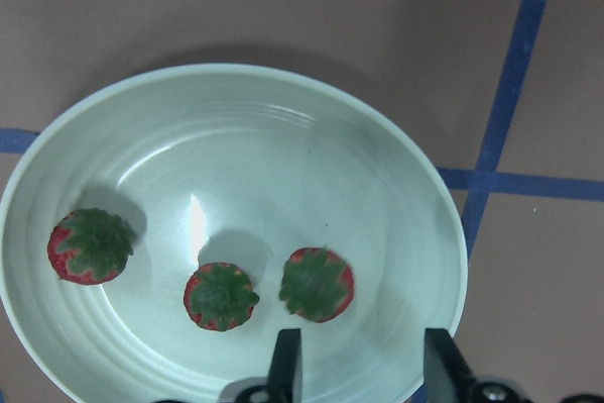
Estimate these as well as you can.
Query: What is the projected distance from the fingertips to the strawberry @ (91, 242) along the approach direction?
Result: 3 cm
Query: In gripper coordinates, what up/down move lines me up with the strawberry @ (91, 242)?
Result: up: 3 cm
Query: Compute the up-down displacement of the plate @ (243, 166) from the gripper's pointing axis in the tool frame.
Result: up: 6 cm
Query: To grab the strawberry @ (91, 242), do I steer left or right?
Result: left
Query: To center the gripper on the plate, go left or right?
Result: left
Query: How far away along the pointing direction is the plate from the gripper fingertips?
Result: 5 cm
